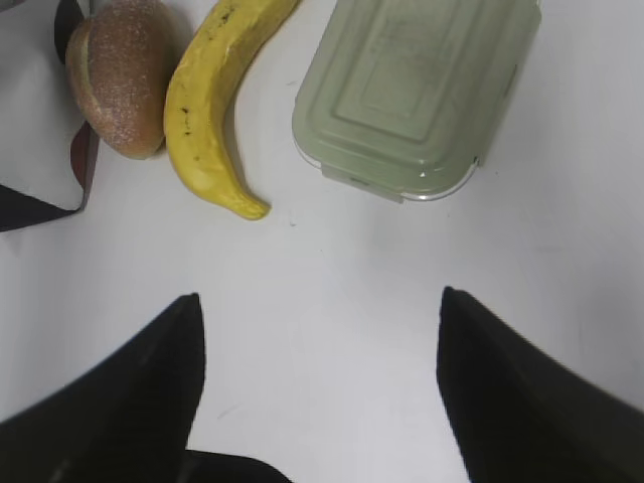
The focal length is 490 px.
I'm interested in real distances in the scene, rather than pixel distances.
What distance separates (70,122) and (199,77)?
0.317 ft

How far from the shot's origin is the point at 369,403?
28.9cm

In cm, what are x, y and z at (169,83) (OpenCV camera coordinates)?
(-10.1, -9.2, 32.4)

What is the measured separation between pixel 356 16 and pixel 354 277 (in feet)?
0.491

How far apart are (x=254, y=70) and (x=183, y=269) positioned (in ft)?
0.482

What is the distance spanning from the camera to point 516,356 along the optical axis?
8.8cm

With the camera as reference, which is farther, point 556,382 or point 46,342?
point 46,342

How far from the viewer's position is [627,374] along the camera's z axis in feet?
0.844

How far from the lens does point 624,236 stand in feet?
0.881

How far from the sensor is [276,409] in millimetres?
303

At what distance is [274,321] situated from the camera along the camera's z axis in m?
0.313

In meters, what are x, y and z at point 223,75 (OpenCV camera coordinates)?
(-0.066, -0.096, 0.323)

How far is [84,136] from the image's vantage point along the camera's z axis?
35.5 cm

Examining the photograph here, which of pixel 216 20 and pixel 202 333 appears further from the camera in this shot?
pixel 216 20

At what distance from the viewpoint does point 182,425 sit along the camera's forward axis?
0.341 feet

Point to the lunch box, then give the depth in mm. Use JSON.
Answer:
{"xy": [418, 91], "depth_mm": 252}

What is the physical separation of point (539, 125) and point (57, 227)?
339mm

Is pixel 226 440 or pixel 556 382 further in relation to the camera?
pixel 226 440
